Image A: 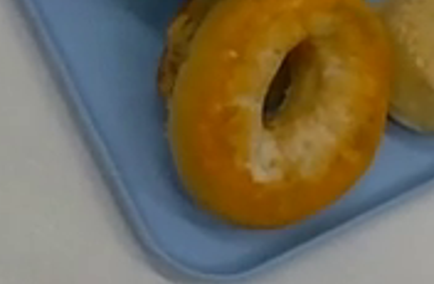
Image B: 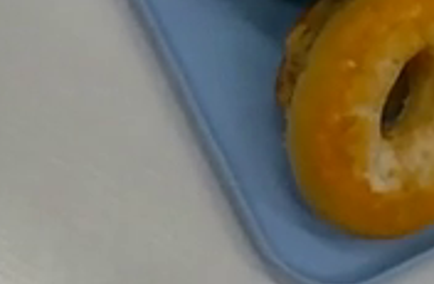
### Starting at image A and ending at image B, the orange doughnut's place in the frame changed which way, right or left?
right

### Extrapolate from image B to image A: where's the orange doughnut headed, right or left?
left

